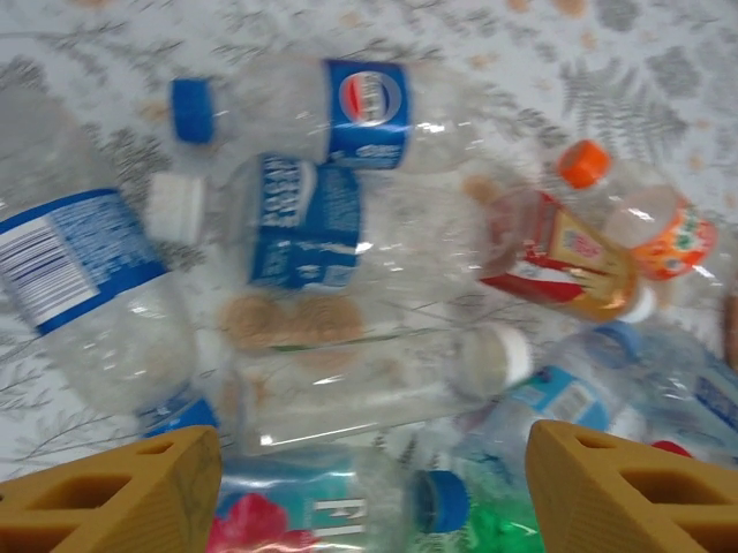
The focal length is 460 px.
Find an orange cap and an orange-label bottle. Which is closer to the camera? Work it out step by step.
Orange cap: at (585, 161), depth ≈ 29.8 cm
Orange-label bottle: at (572, 271), depth ≈ 26.0 cm
Comparison: 26.0 < 29.8
Closer to the camera: orange-label bottle
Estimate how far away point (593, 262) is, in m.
0.265
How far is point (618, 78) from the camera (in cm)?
38.3
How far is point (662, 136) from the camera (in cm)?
39.9
